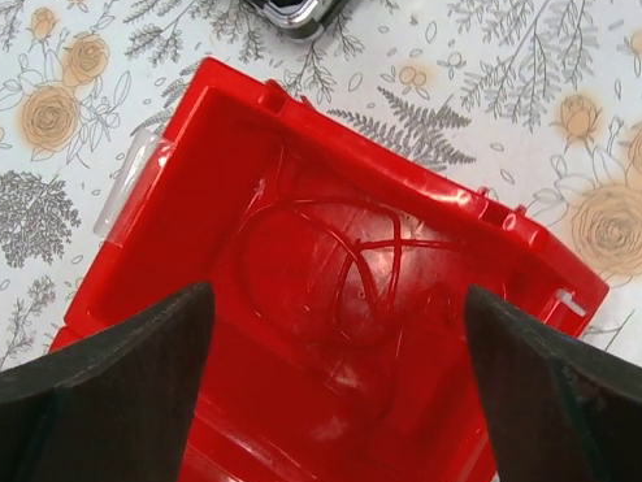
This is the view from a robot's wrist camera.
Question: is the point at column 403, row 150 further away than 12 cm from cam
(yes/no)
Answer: Yes.

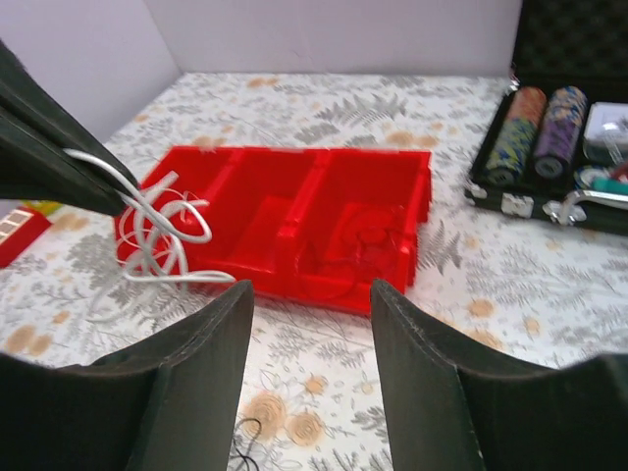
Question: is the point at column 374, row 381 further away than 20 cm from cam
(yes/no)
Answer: Yes.

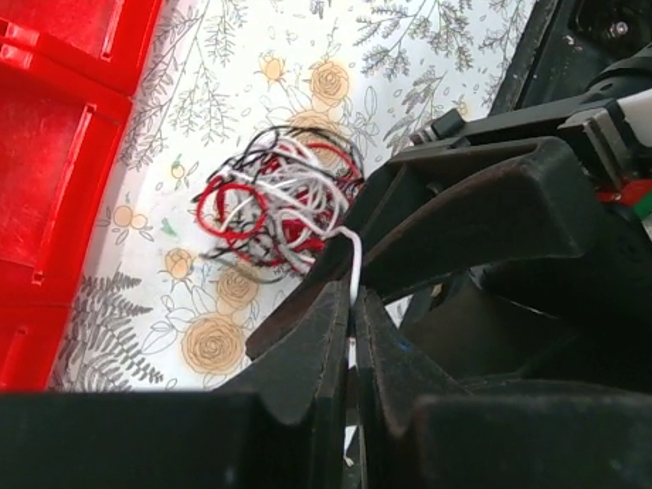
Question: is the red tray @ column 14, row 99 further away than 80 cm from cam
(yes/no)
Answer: No.

